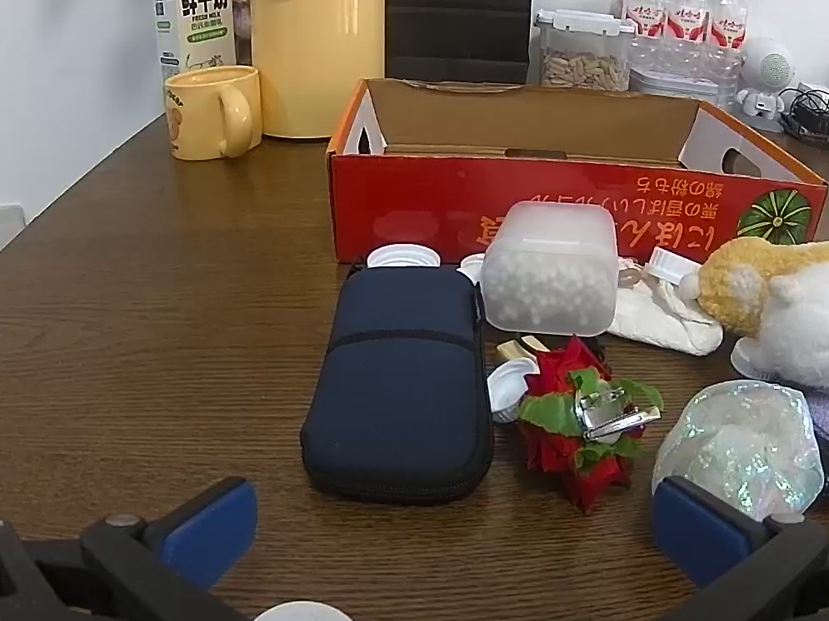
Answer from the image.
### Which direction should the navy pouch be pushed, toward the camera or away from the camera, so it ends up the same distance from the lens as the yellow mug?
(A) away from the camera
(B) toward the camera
(A)

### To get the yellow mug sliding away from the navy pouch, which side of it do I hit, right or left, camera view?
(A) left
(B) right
(B)

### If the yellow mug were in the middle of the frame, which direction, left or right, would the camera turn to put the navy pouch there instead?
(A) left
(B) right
(B)

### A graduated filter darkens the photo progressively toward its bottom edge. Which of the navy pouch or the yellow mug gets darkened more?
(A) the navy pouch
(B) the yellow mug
(A)

